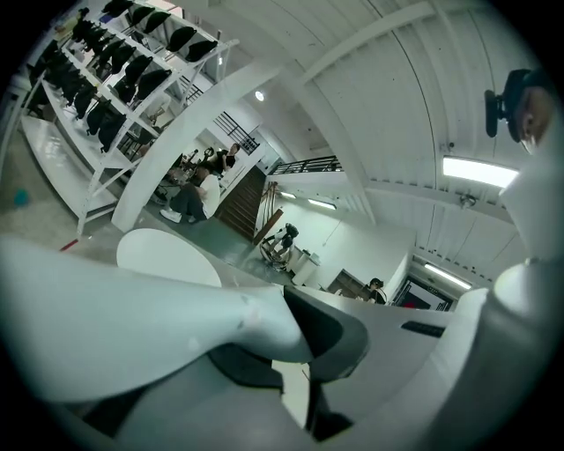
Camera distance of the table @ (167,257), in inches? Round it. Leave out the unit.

19

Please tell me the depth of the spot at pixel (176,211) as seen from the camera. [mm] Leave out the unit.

1404

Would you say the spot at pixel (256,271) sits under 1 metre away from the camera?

nope

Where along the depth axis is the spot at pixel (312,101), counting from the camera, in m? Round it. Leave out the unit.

1.39

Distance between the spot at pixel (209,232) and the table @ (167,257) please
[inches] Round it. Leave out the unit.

70

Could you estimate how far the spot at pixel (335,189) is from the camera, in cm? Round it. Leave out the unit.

319

